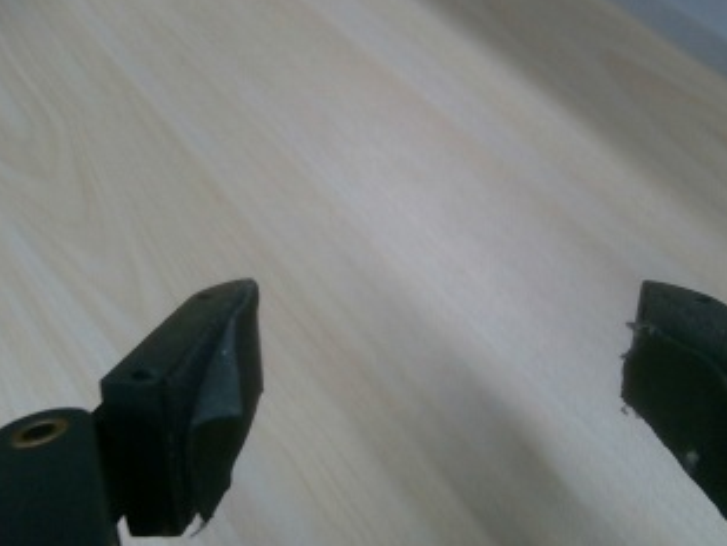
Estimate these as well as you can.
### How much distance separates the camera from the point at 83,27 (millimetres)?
238 millimetres

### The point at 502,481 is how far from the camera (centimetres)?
14 centimetres

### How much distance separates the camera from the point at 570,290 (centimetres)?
15 centimetres

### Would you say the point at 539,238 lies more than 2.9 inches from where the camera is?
Yes

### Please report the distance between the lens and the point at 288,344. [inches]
6 inches

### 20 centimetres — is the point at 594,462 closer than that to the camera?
Yes

